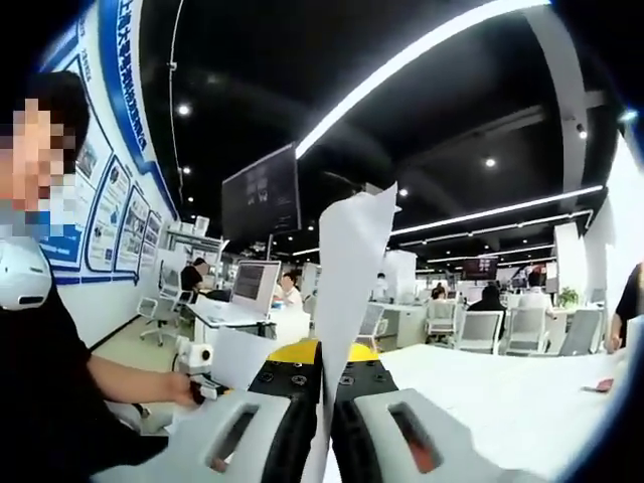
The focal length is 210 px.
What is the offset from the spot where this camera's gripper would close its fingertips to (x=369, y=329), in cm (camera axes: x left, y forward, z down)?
(-53.9, 215.2, 93.8)

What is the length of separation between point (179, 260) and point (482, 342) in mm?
5205

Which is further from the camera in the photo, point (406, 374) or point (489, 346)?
point (489, 346)

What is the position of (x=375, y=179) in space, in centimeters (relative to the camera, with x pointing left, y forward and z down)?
(-88.3, 331.6, -106.8)

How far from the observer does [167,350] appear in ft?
5.736

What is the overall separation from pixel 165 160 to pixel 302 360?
13.104 feet

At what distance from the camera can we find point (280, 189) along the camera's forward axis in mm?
813

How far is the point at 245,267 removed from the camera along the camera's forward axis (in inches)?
39.62

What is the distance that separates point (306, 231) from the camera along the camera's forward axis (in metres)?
5.224

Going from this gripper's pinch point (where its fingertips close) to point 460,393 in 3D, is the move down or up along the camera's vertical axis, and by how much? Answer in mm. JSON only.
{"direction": "down", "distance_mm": 379}

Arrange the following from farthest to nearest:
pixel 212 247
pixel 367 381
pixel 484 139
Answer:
pixel 212 247, pixel 484 139, pixel 367 381

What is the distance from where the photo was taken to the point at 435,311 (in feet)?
10.235

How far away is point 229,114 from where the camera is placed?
2.106m

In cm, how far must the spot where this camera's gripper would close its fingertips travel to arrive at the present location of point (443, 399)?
55.6

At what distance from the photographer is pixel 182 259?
12.774 ft

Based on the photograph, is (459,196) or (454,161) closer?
(454,161)

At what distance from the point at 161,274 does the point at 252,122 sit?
10.998 ft

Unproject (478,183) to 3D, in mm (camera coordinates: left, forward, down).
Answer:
(-2628, 2750, -1020)

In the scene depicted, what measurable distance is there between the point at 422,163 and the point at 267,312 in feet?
9.656

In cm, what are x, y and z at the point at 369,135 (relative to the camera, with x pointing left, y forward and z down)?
(-60.4, 240.2, -138.9)

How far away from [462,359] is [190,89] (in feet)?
10.780

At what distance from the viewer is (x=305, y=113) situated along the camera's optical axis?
2.115 metres

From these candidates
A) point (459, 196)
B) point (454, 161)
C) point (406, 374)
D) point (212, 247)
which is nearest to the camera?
point (406, 374)

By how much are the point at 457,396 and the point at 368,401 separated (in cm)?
61.4

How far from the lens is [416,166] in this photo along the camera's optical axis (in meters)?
2.800

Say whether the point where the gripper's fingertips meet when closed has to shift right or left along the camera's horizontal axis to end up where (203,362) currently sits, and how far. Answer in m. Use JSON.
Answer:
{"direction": "left", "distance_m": 0.252}

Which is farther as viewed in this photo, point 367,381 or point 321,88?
point 321,88
